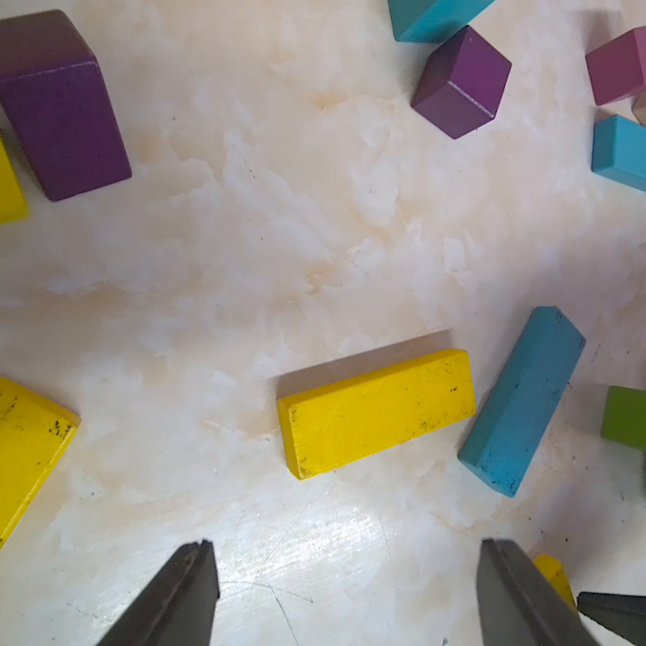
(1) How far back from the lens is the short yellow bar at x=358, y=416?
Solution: 19.8 centimetres
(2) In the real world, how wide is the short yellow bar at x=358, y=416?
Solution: 3.1 centimetres
